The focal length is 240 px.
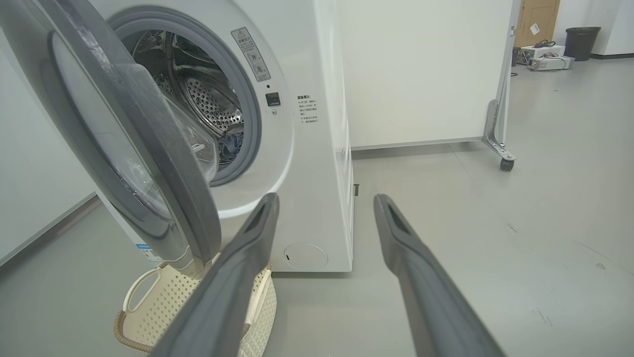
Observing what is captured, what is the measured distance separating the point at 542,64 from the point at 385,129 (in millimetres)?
2244

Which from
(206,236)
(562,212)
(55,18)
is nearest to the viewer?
(55,18)

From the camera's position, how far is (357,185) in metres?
1.04

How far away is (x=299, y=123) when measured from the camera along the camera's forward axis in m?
0.43

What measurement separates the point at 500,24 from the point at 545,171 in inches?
22.86

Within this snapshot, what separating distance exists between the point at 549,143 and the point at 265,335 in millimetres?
1401

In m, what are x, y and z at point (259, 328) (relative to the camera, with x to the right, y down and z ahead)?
(-0.110, 0.300, 0.476)

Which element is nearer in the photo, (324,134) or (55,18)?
(55,18)

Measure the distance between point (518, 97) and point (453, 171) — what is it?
1.18m

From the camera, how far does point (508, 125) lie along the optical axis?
1300mm

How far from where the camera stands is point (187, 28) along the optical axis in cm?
38.1

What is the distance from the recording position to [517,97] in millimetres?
1635

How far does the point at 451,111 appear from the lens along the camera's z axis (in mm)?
1034

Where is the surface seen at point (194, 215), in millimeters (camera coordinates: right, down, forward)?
(-129, 41, 259)

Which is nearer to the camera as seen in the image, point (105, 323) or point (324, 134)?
point (324, 134)

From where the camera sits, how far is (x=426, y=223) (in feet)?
2.57

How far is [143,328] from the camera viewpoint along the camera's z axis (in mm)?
518

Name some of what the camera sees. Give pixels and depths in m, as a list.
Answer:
- clothes (228, 143): 0.645 m
- steel drum (207, 103): 0.825 m
